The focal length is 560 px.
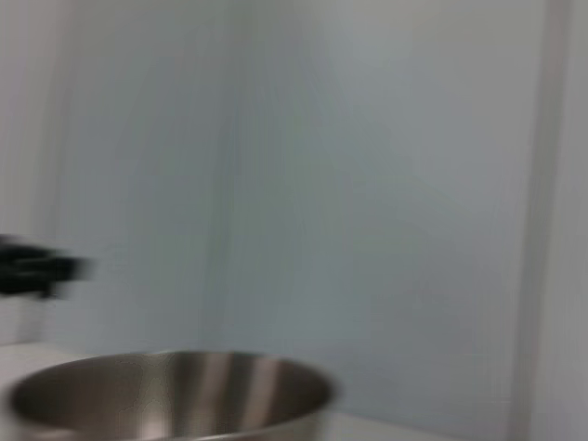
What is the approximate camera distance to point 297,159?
71.7 centimetres

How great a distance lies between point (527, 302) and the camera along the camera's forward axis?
542 mm

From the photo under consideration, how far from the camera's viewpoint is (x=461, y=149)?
0.583m

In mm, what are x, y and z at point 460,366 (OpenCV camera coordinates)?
(172, 151, 582)

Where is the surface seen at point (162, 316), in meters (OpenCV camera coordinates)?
(-0.199, 0.145, 0.856)

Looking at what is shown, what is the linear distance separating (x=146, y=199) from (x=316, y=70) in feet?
1.158

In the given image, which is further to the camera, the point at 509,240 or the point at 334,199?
the point at 334,199

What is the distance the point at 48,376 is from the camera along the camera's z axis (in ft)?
1.454

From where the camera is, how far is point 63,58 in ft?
3.311

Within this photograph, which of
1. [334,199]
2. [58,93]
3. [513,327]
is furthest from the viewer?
[58,93]

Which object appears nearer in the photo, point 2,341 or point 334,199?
point 334,199

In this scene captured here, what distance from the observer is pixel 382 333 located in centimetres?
63.7

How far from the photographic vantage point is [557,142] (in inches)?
20.76

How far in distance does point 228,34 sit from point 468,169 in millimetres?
396

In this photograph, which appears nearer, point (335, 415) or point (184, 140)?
point (335, 415)

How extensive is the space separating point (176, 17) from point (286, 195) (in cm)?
33.9

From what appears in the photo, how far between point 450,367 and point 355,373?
0.118 m

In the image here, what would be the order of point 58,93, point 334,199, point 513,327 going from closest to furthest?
point 513,327
point 334,199
point 58,93

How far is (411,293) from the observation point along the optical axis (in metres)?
0.615

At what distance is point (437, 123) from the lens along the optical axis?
59.9 centimetres

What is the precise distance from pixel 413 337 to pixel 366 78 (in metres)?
0.299

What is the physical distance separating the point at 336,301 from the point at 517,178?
0.250m

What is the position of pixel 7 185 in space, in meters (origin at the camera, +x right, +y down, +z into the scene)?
(-0.450, -0.056, 0.900)
